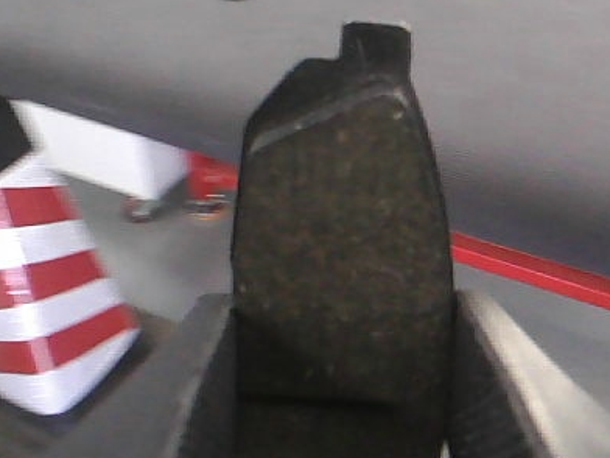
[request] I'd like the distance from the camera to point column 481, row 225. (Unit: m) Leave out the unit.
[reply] 0.603
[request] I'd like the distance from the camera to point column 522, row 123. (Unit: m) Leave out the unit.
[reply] 0.625
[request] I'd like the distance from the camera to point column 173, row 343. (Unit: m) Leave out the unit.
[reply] 0.107
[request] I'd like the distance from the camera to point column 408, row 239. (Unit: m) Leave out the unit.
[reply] 0.113
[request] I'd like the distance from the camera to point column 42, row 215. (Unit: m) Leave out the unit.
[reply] 1.199
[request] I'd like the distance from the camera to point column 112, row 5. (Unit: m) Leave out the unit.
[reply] 0.850
